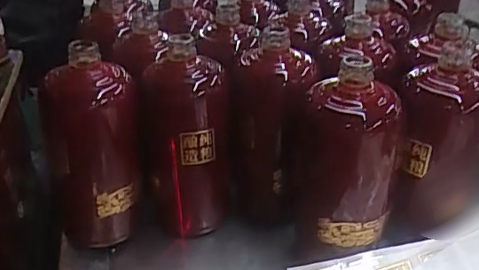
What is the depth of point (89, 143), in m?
0.421
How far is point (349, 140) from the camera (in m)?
0.393
